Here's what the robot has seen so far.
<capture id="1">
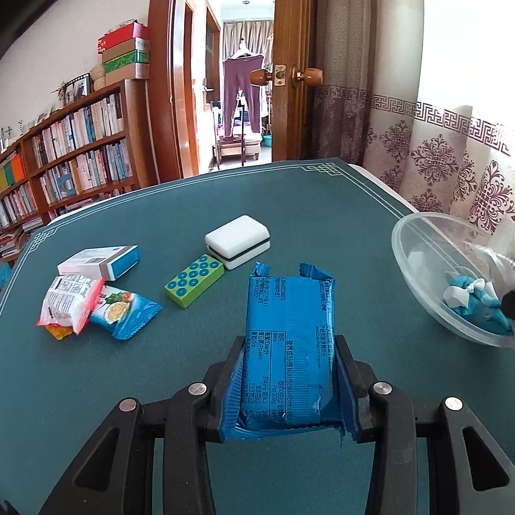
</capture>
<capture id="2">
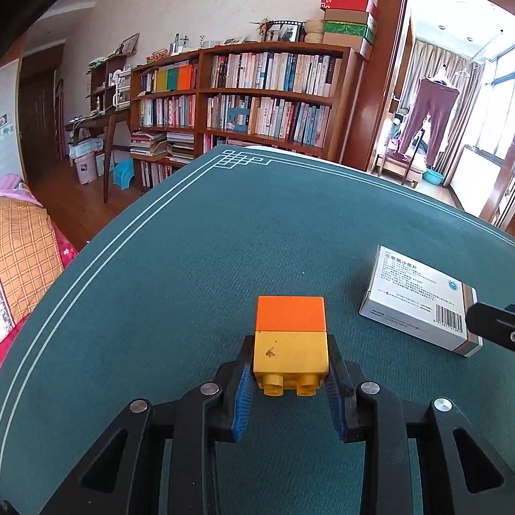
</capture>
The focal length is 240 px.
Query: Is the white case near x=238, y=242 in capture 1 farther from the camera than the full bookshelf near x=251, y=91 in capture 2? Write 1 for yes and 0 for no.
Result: 0
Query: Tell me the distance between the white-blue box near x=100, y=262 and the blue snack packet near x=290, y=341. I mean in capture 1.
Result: 232mm
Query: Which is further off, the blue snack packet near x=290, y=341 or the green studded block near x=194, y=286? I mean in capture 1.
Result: The green studded block
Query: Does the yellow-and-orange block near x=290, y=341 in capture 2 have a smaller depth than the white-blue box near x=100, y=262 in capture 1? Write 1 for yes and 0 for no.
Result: 1
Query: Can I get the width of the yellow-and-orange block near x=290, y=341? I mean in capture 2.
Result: 31mm
